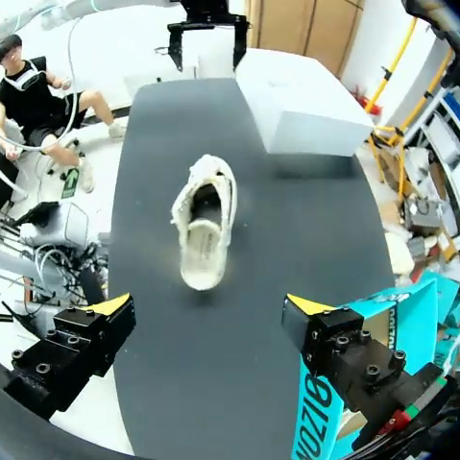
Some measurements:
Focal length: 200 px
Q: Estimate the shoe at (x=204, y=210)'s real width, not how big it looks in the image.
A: approximately 9.5 cm
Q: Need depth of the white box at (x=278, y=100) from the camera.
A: approximately 34.2 cm
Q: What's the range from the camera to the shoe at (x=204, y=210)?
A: approximately 41.4 cm
